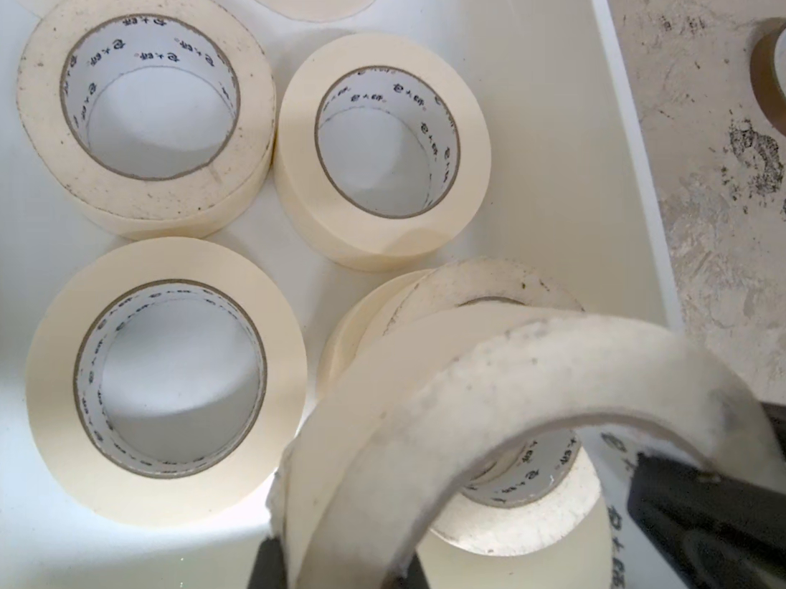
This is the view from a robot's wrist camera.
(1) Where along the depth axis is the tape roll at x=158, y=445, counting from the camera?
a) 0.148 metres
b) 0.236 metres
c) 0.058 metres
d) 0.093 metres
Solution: b
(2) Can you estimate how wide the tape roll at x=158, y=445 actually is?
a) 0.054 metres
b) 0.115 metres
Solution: b
